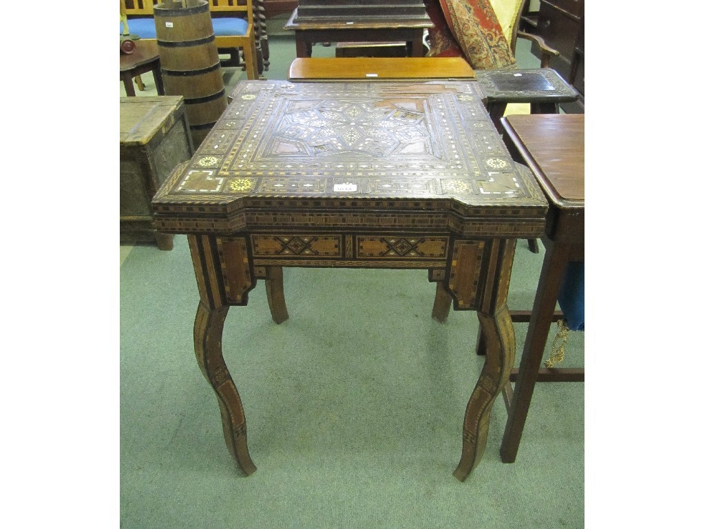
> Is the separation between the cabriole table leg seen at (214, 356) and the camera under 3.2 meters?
Yes.
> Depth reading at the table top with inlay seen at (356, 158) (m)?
1.33 meters.
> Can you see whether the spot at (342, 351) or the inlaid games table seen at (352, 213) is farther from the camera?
The spot at (342, 351).
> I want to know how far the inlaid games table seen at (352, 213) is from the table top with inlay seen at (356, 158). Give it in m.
0.18 meters.
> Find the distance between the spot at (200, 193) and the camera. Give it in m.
1.20 meters.
